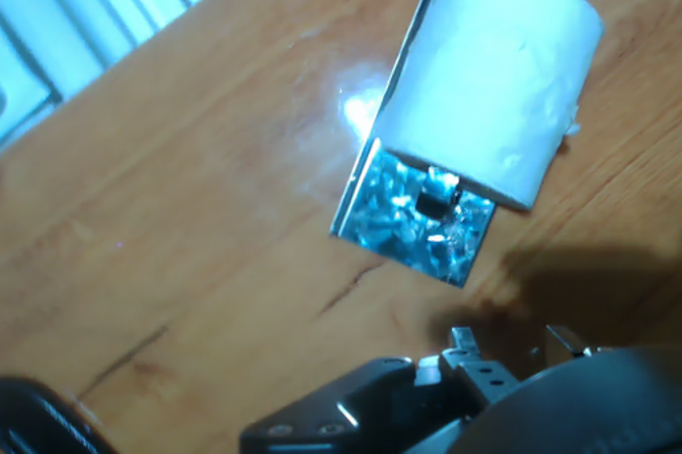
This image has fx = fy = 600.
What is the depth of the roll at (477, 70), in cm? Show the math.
Real span ≈ 9.7 cm
Opposite edges: (413, 41), (574, 114)
Apparent span = √((574 - 413)² + (114 - 41)²) = 177 px
Distance from the camera = focal length × real span / apparent span = 600 × 9.7 / 177 = 32.9 cm
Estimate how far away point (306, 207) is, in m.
0.423
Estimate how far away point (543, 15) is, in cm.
30.6
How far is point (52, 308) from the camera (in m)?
0.430
